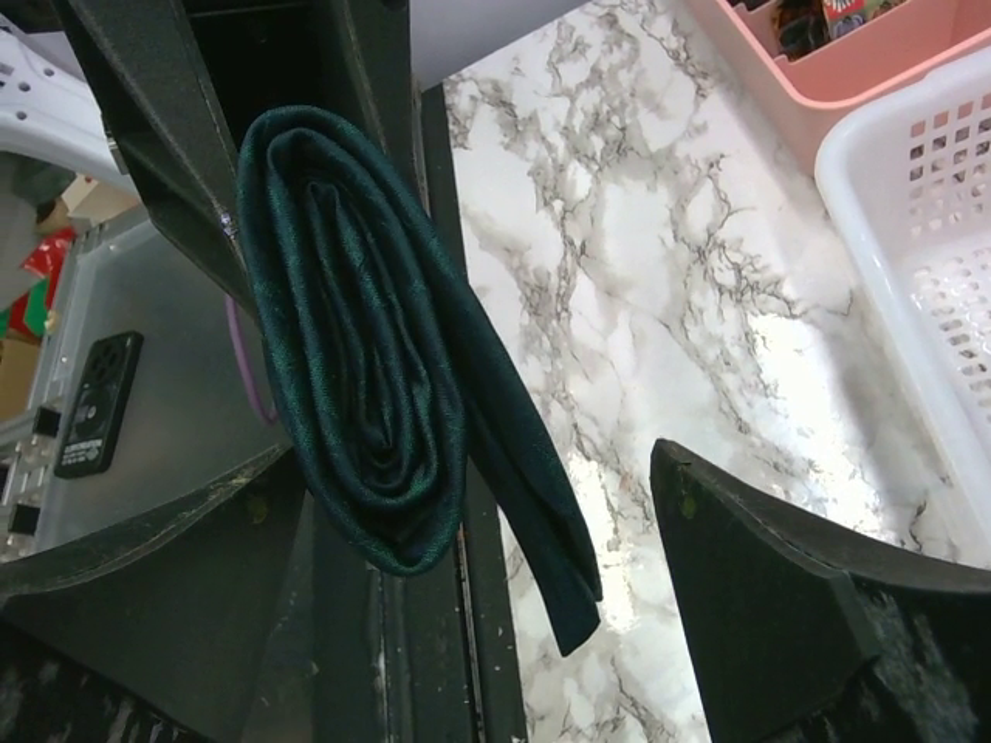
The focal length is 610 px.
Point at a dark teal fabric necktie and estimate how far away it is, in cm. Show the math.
Position in the image: (394, 375)
Endpoints: (294, 444), (499, 341)
Size in pixels = √((499 − 294)² + (444 − 341)²) = 229 px
Real size ≈ 4.5 cm
Depth = focal length × real size / size in pixels = 610 × 4.5 / 229 = 12.0 cm
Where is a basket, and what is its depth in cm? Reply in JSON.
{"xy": [903, 169], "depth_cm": 31.6}
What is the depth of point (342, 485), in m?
0.122
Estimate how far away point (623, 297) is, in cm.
44.6
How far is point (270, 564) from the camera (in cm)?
12.5
